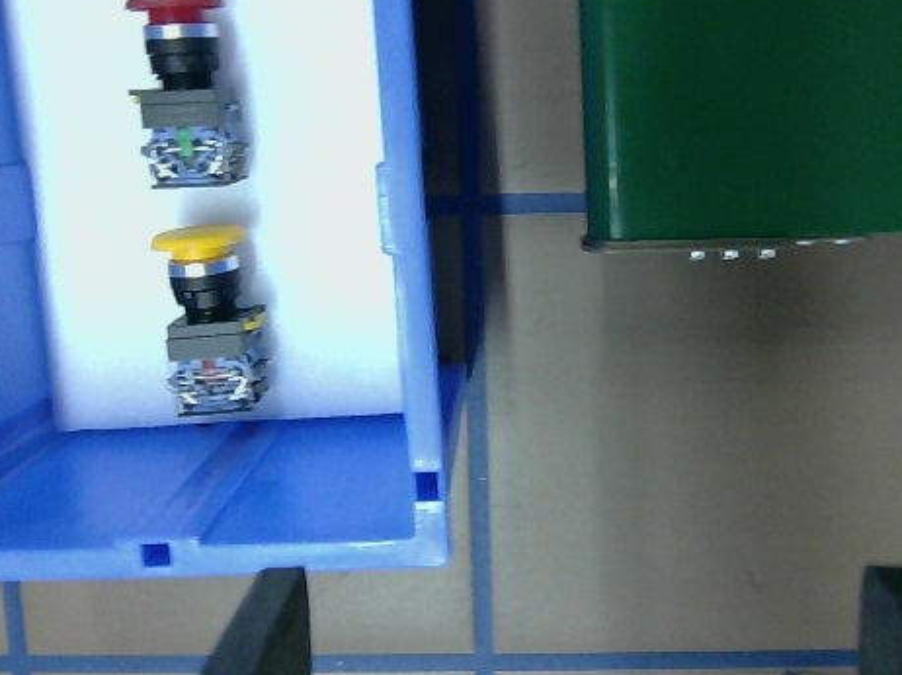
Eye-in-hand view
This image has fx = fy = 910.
Operator: Where the red-capped button is the reference, is the blue plastic bin near x=2, y=494 right or left of it in the photo?
A: right
B: left
Robot: B: left
Operator: Which way in the image, up or down, should the robot move the red-capped button to put it at the blue plastic bin near x=2, y=494?
A: up
B: down
Robot: B: down
